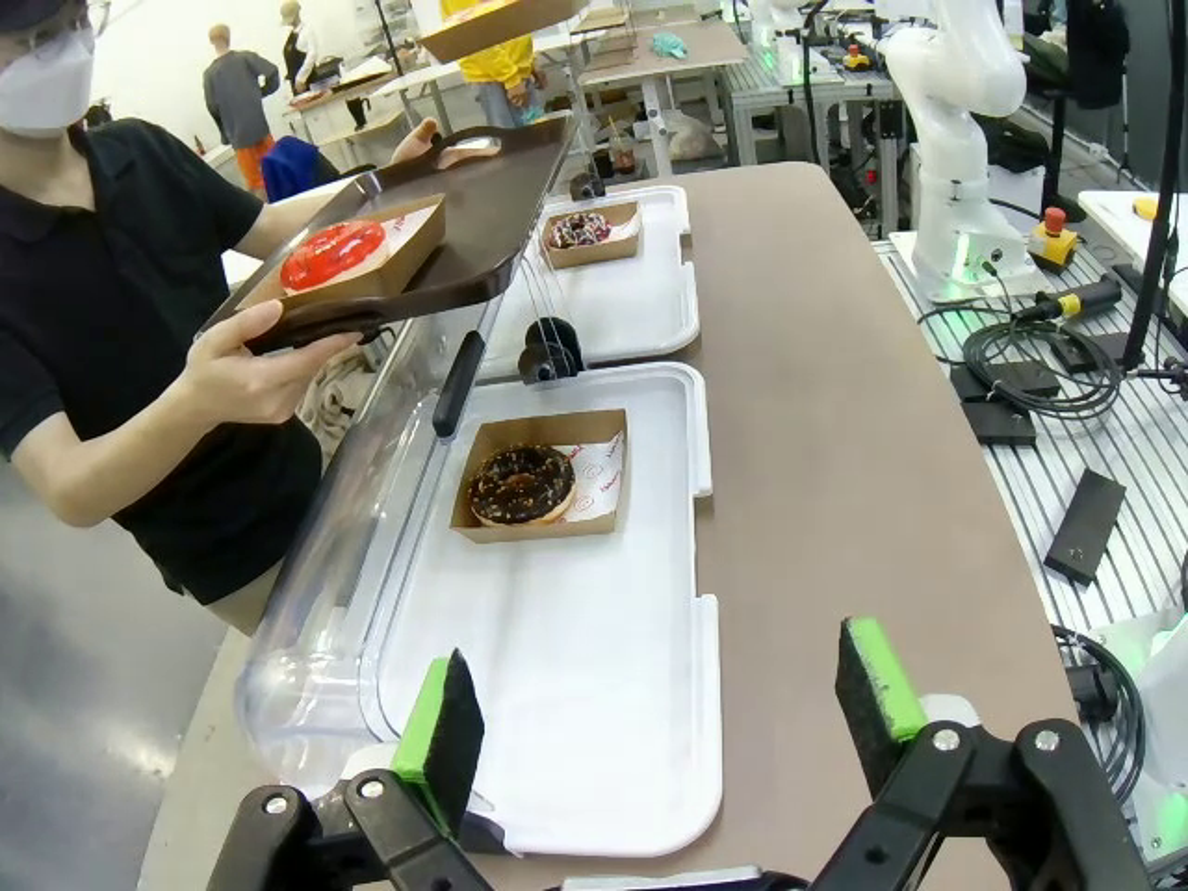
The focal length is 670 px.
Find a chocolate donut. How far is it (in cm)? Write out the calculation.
Pixel: (522, 487)
Opposite edges: (470, 485), (574, 485)
Size in the image = 574 - 470 = 104 px
Real size ~ 9.2 cm
Distance = focal length * real size / size in the image = 670 * 9.2 / 104 = 59.3 cm
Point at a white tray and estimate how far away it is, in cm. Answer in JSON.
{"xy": [587, 635], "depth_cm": 47.7}
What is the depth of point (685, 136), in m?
2.315
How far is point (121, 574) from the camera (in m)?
1.982
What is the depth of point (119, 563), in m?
2.031
